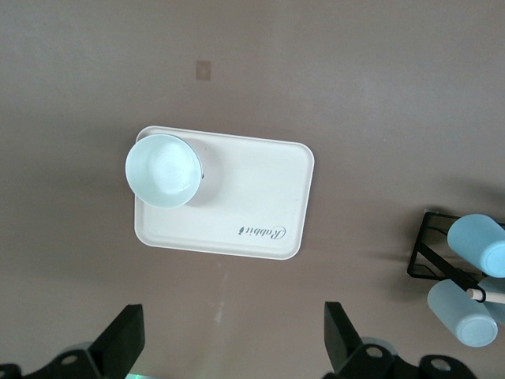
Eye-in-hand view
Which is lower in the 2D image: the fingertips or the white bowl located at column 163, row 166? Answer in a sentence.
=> The fingertips are lower in the 2D image.
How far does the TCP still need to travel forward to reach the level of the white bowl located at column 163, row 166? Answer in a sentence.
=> It's 36.3 cm.
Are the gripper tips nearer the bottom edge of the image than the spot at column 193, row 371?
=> No.
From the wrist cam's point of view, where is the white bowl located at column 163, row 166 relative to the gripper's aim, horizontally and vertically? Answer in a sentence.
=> The offset is 14.5 cm left and 7.6 cm up.
